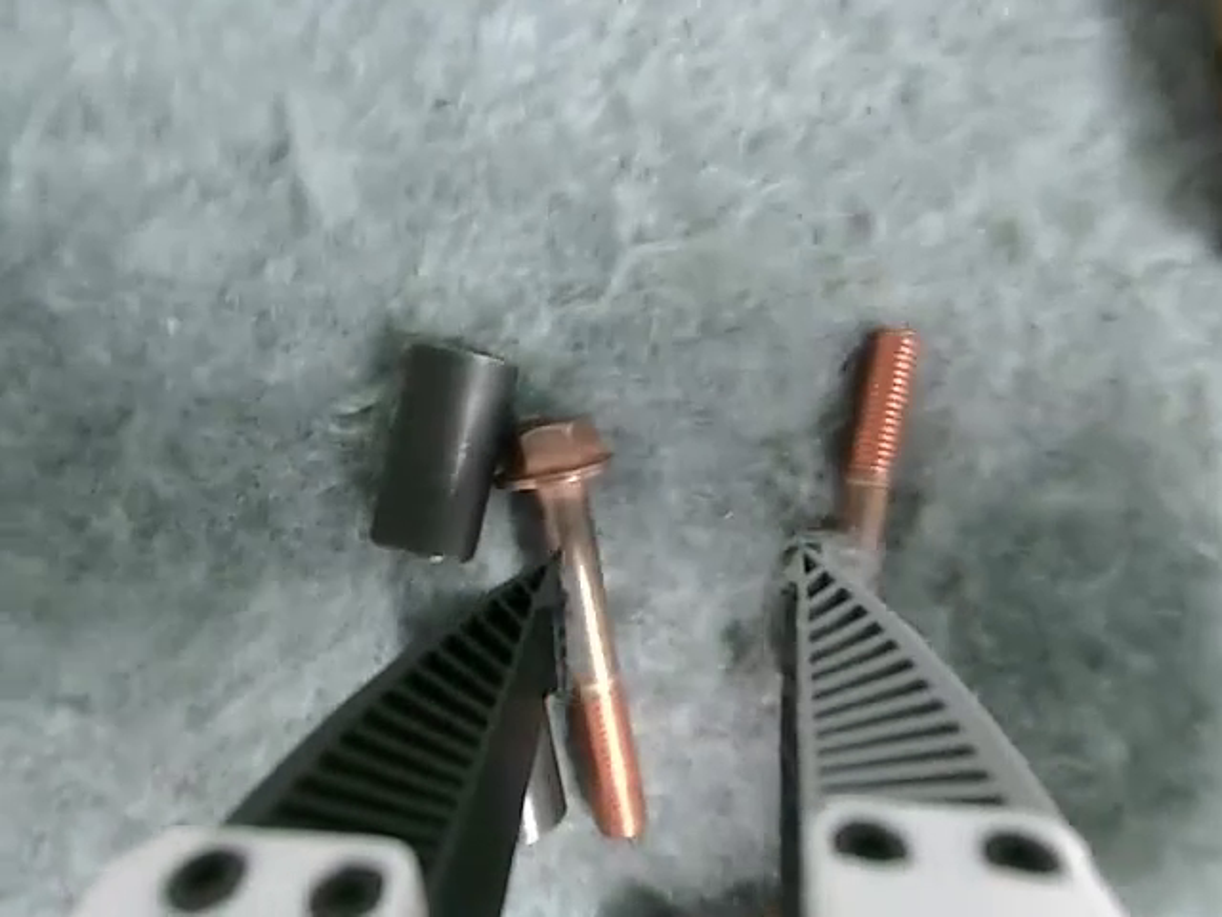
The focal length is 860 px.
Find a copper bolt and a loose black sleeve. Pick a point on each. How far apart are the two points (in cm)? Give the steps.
Copper bolt: pixel (581, 633), depth ≈ 14.5 cm
Loose black sleeve: pixel (442, 449), depth ≈ 13.6 cm
Gap in the image plane ≈ 3.8 cm
Depth gap = 14.5 - 13.6 = 0.9 cm
Total distance = √(gap in the image plane² + depth gap²) = √(3.8² + 0.9²) = 3.9 cm
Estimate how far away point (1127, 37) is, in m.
0.165
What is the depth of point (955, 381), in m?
0.160
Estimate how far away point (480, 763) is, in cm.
9.0
